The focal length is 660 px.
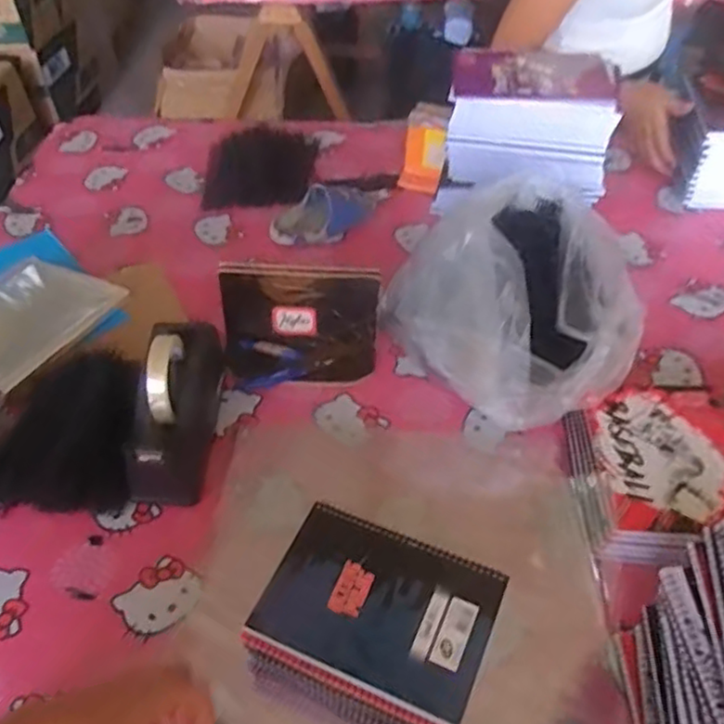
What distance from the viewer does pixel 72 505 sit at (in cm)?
70.2

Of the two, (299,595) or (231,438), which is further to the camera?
(231,438)

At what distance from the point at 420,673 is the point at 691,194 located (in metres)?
0.933

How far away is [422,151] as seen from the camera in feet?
3.883

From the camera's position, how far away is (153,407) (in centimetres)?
69.7

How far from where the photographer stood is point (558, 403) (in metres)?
0.759

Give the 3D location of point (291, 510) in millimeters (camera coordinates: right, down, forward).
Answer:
(-79, 168, 723)

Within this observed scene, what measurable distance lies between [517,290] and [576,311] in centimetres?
6.7

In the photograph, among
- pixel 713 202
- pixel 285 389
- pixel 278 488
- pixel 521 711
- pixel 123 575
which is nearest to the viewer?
pixel 521 711

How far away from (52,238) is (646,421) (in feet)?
2.928

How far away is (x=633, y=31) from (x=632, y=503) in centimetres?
98.5

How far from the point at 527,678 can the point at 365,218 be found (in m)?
0.731

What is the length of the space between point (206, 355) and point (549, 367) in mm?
395

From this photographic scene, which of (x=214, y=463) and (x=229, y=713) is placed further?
(x=214, y=463)

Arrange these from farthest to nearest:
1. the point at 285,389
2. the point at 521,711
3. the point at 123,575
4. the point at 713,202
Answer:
the point at 713,202 → the point at 285,389 → the point at 123,575 → the point at 521,711

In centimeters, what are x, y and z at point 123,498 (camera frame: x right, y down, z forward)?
(-26.6, 15.3, 70.6)

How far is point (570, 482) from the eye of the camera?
2.402 ft

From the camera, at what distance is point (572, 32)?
1.260 m

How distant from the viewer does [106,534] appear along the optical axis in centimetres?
68.3

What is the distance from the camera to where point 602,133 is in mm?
904

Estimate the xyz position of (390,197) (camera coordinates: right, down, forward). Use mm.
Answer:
(44, -278, 1200)

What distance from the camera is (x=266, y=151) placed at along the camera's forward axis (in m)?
1.184

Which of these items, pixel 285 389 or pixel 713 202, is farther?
pixel 713 202
